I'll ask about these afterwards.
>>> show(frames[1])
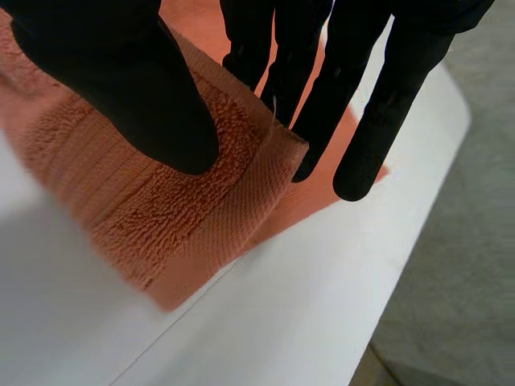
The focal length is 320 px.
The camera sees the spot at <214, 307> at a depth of 20.3 cm.
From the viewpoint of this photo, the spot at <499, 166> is 63.4 cm away.
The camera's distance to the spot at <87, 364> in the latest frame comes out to 16.6 cm.
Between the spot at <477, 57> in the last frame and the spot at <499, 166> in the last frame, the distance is 22.2 cm.
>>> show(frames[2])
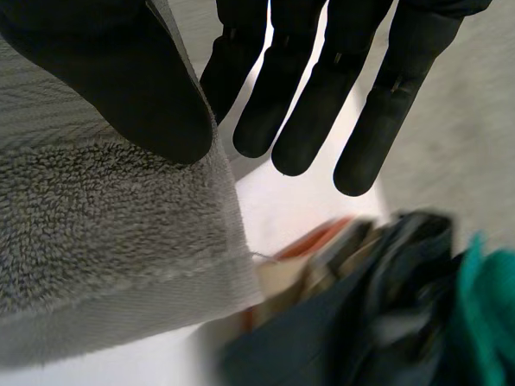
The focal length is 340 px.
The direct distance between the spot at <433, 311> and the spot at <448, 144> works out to 42.9 cm.
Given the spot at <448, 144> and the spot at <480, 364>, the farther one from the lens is the spot at <448, 144>.
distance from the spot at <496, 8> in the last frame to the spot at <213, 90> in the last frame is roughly 55.5 cm
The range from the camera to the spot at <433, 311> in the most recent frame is 22.2 cm.
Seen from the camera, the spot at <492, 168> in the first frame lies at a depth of 64.5 cm.
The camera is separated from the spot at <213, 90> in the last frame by 13.2 cm.
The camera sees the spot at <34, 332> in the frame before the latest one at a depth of 15.8 cm.
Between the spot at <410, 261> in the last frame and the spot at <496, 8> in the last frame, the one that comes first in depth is the spot at <410, 261> in the last frame.
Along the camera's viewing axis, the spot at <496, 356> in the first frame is 87.7 cm out.
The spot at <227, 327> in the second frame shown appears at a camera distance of 26.3 cm.
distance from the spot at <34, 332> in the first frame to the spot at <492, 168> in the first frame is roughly 78.1 cm
